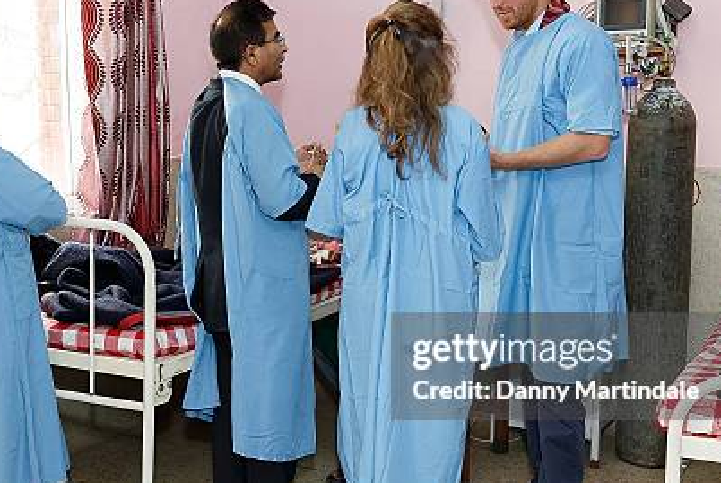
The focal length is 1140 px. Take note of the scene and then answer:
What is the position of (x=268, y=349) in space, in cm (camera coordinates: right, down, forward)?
(-24, 27, 289)

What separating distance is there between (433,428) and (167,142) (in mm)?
1851

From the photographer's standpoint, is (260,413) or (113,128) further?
(113,128)

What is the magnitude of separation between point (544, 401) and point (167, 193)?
1.81 meters

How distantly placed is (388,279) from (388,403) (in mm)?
292

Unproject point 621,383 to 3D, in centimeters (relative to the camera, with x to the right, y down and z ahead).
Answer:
(90, 49, 400)

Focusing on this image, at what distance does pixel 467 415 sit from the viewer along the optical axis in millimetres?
2795

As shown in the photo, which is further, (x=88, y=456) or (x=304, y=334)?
(x=88, y=456)

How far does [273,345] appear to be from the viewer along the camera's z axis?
9.51 feet

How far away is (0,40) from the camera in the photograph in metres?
3.73

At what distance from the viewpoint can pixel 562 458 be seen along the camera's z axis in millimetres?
2939

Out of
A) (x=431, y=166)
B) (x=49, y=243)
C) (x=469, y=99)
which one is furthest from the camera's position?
(x=469, y=99)

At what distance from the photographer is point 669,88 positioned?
3.70 m

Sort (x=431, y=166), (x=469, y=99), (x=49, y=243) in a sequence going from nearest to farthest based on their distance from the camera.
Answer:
(x=431, y=166) → (x=49, y=243) → (x=469, y=99)

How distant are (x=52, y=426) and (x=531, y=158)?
141 cm

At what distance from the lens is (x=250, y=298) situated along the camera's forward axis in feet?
9.42

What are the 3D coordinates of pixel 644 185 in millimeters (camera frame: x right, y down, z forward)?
(910, -178, 3708)

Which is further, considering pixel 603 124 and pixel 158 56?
pixel 158 56

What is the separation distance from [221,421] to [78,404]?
141cm

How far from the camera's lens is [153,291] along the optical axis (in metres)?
2.82

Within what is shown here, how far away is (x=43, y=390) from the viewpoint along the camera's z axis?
9.47ft

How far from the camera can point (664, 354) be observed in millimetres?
3822

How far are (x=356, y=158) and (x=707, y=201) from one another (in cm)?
178
